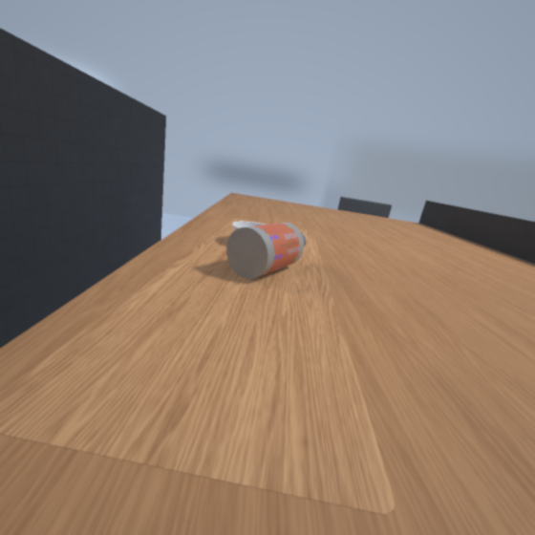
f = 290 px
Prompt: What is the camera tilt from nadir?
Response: 71°.

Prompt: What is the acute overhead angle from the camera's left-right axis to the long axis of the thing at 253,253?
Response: 56°.

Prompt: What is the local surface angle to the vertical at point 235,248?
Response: 0°.

